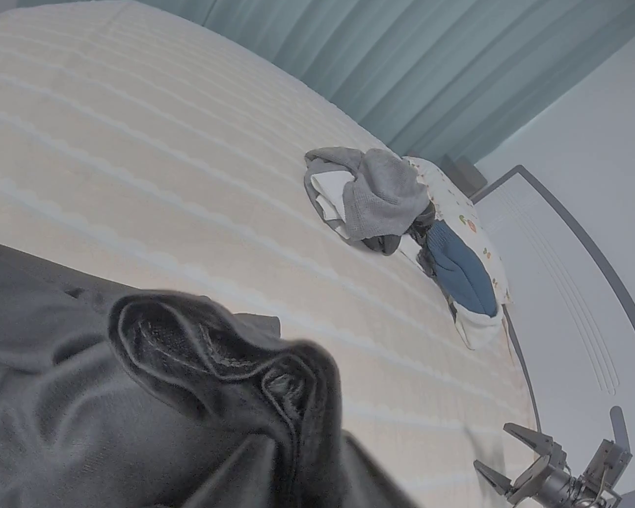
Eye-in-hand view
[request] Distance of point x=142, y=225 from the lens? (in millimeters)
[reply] 200 mm
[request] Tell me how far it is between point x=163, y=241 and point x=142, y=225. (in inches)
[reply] 1.0 in
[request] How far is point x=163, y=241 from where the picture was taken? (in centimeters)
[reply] 20.4 cm
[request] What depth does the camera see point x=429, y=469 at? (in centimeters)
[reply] 22.8 cm
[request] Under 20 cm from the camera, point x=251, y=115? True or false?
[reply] false
